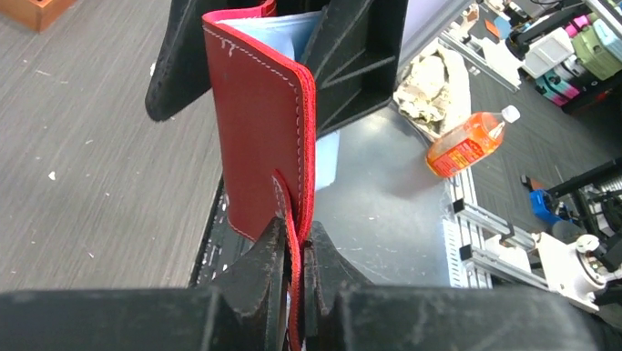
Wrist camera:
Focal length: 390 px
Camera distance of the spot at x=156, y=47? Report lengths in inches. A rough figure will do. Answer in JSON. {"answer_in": 25}
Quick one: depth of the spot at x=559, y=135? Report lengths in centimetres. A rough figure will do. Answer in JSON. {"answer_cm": 432}
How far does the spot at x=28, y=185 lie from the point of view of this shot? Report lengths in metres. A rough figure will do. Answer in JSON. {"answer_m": 0.43}
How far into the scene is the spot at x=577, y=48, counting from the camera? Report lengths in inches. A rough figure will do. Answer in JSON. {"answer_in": 163}
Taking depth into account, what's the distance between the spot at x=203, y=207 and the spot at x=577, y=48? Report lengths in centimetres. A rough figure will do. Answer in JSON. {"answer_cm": 484}
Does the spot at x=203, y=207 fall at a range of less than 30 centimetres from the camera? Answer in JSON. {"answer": false}
